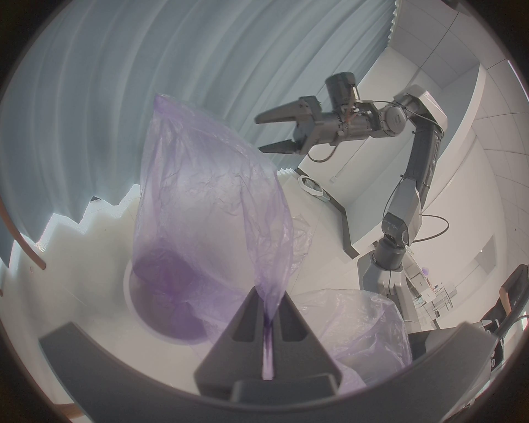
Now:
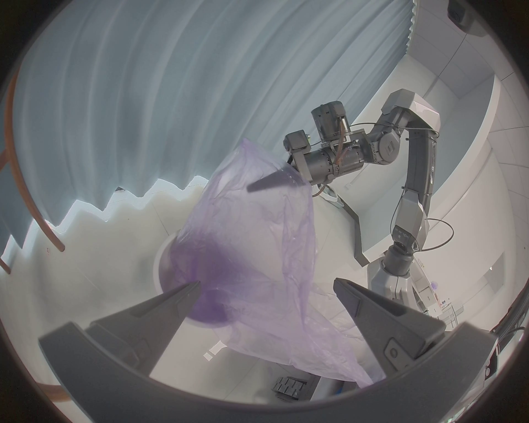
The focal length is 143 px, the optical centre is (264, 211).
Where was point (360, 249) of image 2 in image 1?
[349, 242]
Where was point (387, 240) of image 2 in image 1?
[376, 230]
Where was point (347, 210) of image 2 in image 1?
[333, 203]
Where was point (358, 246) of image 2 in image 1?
[347, 239]
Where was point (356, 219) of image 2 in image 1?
[343, 211]
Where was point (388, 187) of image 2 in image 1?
[374, 178]
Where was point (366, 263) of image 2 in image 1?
[356, 255]
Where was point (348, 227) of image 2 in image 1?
[336, 220]
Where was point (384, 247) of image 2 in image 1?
[374, 238]
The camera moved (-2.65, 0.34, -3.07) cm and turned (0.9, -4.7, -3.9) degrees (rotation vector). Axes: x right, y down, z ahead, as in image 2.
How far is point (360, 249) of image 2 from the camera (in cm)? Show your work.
In image 1: (349, 242)
Lens distortion: too large to triangulate
Depth by eye ≈ 124.2 cm
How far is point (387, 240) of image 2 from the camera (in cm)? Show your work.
In image 1: (376, 230)
Lens distortion: too large to triangulate
Depth by eye ≈ 99.3 cm
